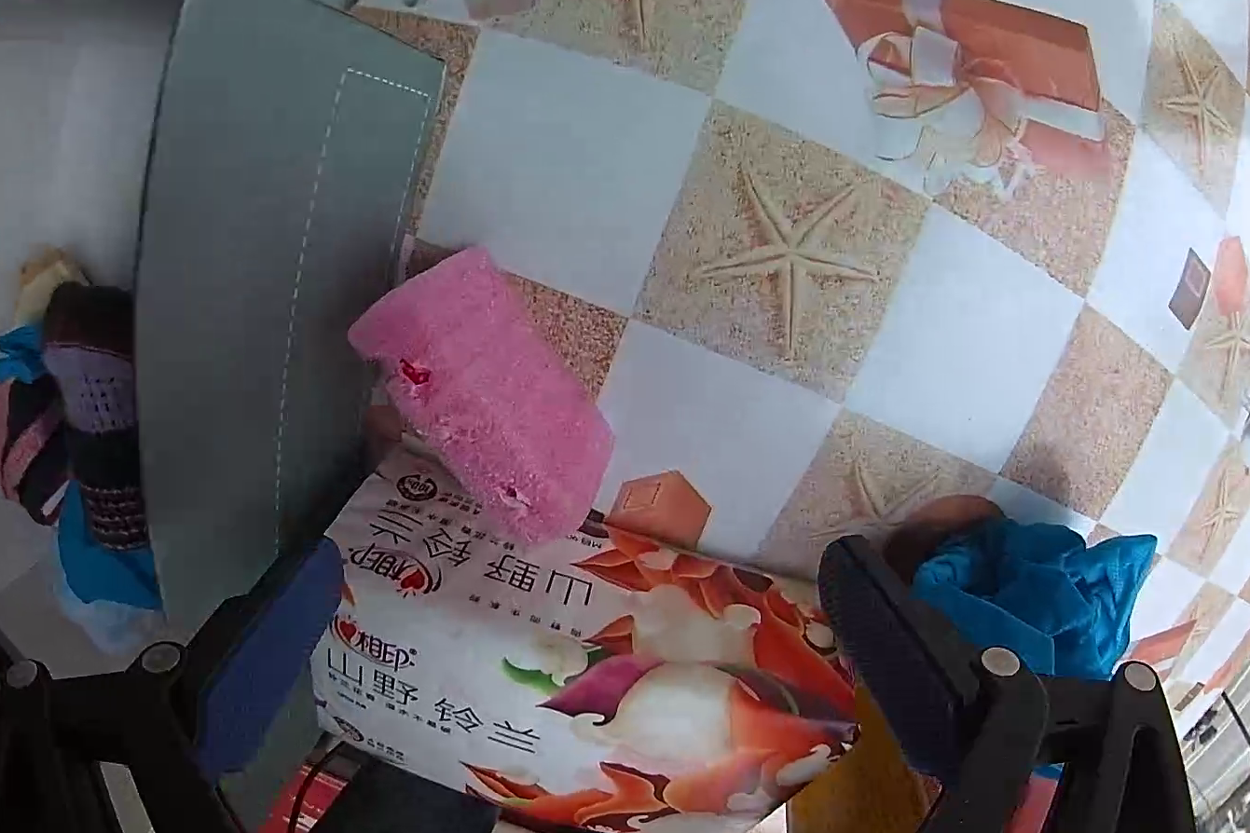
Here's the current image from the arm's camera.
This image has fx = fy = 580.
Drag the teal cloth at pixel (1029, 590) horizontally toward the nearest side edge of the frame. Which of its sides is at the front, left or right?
right
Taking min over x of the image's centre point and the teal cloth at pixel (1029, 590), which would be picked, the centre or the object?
the centre
